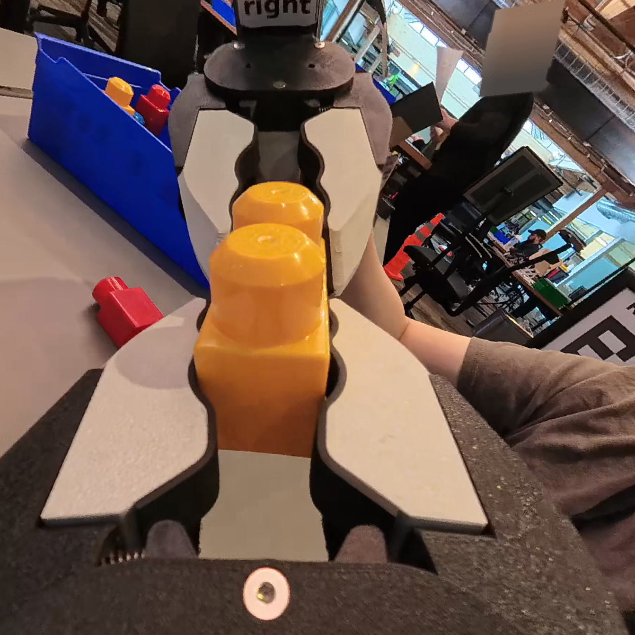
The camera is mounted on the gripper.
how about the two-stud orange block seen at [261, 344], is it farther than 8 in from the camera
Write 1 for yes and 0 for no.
0

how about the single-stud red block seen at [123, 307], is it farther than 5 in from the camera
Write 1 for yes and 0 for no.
1

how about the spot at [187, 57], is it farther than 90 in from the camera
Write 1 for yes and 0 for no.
0

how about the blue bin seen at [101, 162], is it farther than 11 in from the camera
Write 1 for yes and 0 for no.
1

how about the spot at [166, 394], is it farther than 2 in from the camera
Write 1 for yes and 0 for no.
1

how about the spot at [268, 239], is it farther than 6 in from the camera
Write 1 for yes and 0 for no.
0

